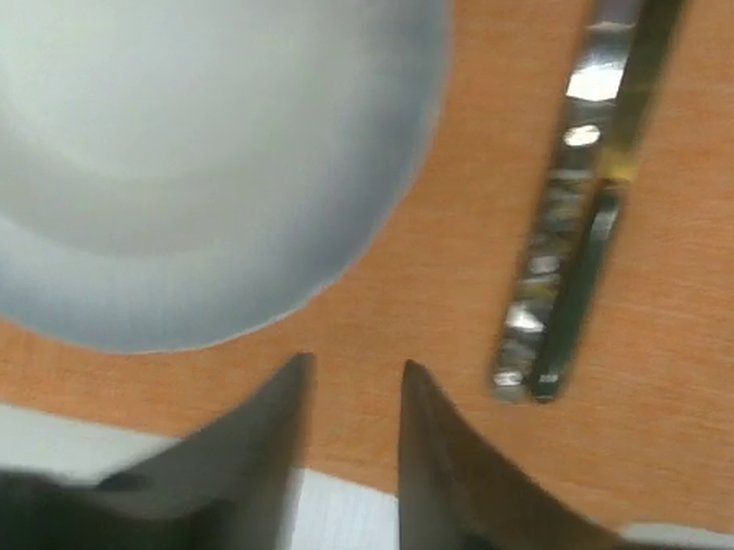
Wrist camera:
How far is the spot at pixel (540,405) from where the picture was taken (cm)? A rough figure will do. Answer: 25 centimeters
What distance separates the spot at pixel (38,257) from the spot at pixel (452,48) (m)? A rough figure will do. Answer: 0.16 meters
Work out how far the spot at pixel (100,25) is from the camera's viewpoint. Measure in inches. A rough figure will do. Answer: 8 inches
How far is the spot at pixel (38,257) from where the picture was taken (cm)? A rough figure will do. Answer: 23 centimeters
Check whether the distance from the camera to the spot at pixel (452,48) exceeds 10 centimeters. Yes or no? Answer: yes
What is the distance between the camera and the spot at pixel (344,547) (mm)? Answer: 295 millimeters
